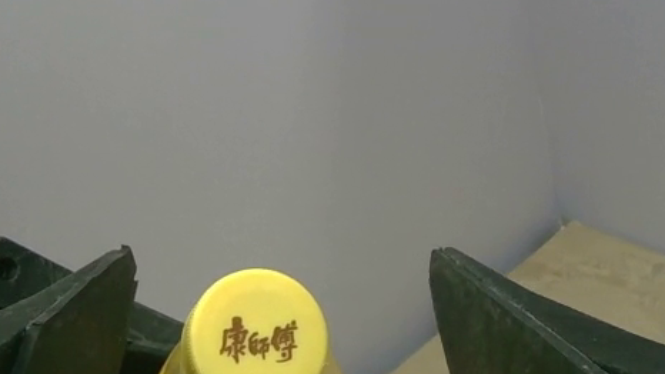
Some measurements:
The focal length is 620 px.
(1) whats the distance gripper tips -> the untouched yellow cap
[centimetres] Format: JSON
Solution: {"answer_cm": 2.9}
